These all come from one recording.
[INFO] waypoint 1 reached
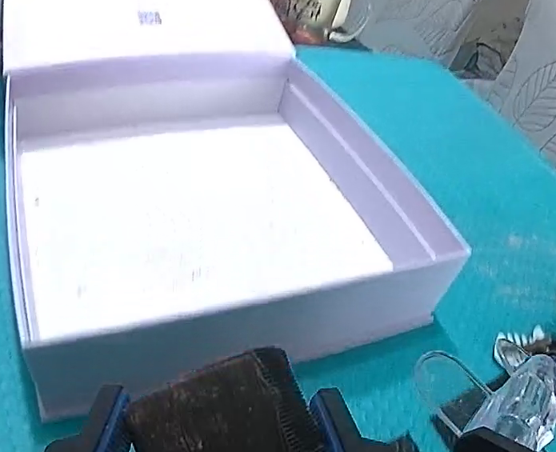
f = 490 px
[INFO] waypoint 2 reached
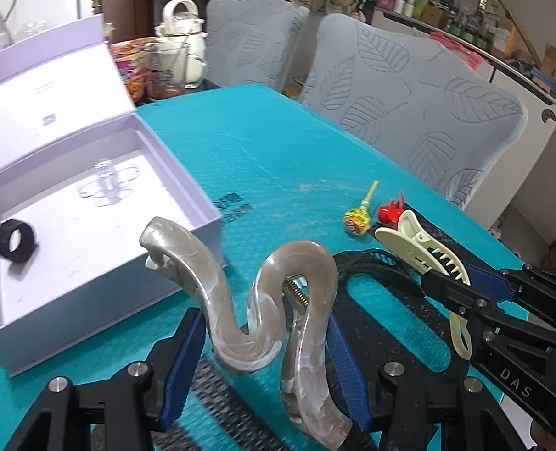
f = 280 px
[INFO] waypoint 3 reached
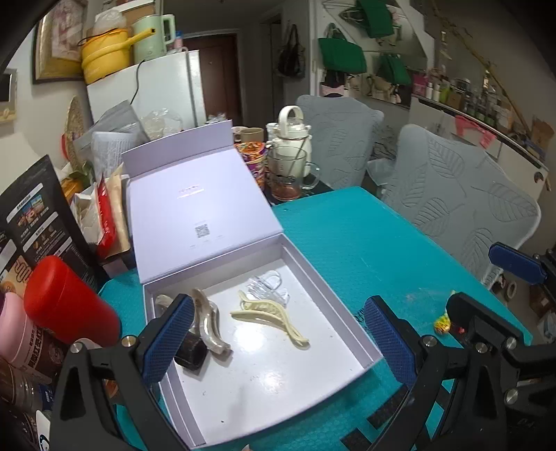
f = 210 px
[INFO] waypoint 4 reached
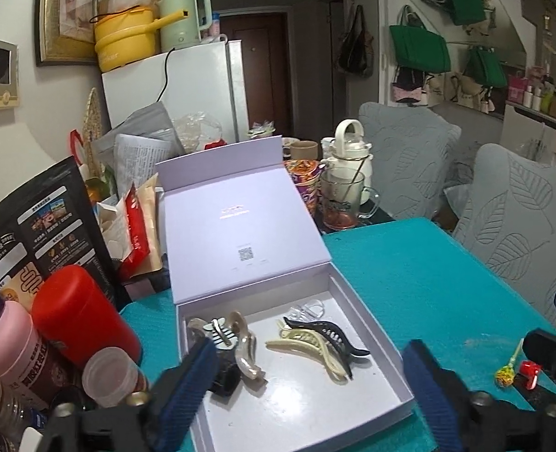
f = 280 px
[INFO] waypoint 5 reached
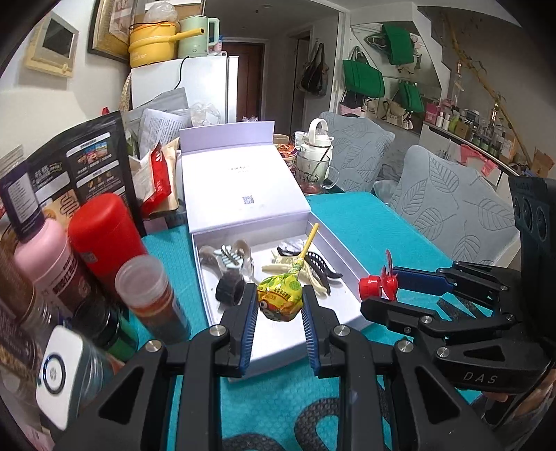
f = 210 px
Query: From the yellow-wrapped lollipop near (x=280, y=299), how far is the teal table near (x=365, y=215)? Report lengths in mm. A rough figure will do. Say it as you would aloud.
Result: four hundred fifty-one millimetres
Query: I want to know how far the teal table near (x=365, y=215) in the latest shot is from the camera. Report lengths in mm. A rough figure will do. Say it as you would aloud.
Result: four hundred ninety-two millimetres
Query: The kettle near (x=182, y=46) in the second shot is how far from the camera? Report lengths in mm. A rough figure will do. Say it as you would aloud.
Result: four hundred twenty-seven millimetres
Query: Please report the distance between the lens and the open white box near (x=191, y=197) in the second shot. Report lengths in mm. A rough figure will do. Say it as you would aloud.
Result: two hundred thirty-three millimetres
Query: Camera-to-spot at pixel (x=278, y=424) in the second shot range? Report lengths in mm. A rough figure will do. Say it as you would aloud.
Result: one hundred fifty-three millimetres
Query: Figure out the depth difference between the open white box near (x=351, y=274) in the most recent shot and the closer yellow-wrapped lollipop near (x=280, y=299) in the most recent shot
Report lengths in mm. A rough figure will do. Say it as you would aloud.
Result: two hundred twelve millimetres
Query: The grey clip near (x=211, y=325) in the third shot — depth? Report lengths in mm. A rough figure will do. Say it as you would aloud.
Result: two hundred thirty-six millimetres
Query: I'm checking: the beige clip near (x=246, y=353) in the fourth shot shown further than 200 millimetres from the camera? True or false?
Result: true
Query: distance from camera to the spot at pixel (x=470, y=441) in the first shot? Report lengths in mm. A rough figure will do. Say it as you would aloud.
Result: one hundred eighteen millimetres
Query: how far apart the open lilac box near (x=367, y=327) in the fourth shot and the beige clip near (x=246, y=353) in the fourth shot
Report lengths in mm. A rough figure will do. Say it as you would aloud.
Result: one hundred forty-six millimetres
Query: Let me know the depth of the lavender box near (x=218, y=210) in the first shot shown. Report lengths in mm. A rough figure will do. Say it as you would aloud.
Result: three hundred ten millimetres
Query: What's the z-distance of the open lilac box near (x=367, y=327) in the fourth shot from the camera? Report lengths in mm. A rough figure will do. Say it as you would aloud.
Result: three hundred four millimetres
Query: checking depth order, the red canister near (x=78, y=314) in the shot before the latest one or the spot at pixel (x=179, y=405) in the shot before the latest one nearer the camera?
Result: the spot at pixel (x=179, y=405) in the shot before the latest one
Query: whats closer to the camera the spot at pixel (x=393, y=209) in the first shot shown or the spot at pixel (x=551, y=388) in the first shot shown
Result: the spot at pixel (x=551, y=388) in the first shot shown
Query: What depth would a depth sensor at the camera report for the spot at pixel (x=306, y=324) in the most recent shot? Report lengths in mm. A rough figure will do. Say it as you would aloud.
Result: ninety-four millimetres
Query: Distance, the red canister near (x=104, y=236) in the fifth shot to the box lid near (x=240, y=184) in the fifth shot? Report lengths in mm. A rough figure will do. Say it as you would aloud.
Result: two hundred sixty-one millimetres
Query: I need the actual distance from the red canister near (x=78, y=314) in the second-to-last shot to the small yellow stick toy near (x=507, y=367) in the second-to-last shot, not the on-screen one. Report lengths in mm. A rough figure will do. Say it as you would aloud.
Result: five hundred fourteen millimetres
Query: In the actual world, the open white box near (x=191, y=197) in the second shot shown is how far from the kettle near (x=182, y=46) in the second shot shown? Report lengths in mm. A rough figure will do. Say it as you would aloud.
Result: three hundred eighty-three millimetres
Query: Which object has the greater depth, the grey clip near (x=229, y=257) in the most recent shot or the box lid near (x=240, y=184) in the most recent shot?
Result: the box lid
